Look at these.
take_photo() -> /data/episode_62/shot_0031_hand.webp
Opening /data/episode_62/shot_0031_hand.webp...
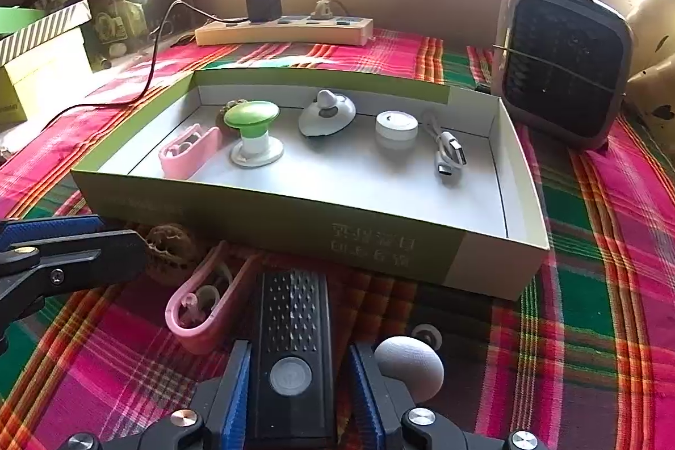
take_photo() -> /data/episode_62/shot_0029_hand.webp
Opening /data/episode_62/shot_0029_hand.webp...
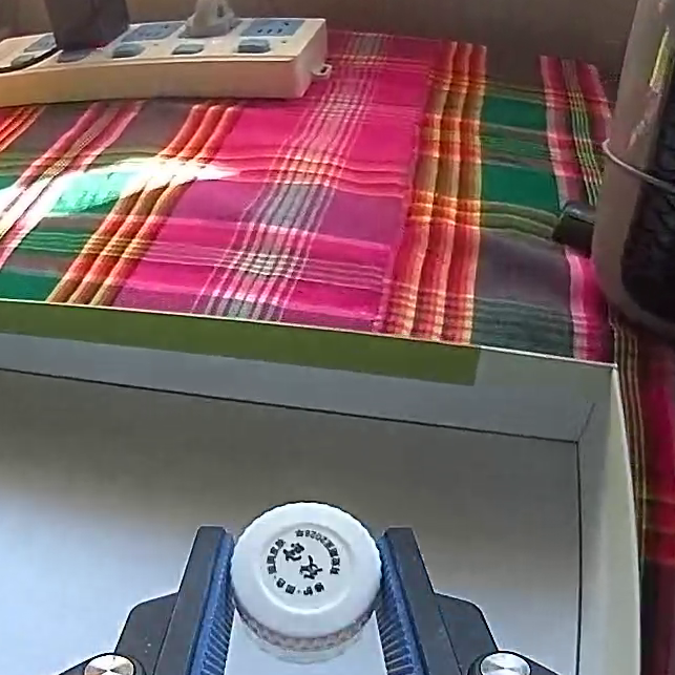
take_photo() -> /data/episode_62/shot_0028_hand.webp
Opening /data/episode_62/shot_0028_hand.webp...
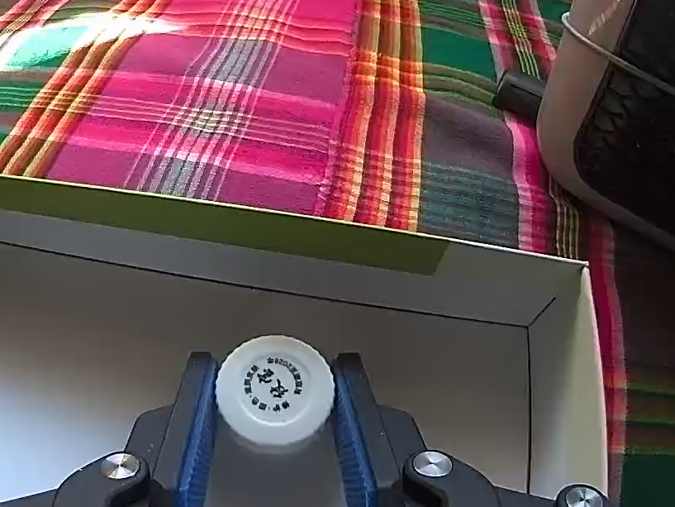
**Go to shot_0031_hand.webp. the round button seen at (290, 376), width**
1.2 cm.

